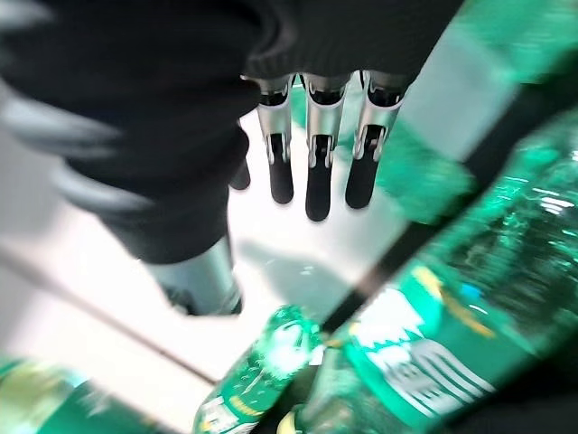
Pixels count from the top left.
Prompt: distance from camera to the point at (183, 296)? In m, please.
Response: 0.106 metres

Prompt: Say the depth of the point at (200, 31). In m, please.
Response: 0.043 metres

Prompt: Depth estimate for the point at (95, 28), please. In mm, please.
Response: 37 millimetres

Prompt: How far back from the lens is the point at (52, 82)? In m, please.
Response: 0.041 metres

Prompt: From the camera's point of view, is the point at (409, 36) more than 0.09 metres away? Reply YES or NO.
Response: NO

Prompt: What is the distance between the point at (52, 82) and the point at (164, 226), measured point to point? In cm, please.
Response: 3.7 centimetres

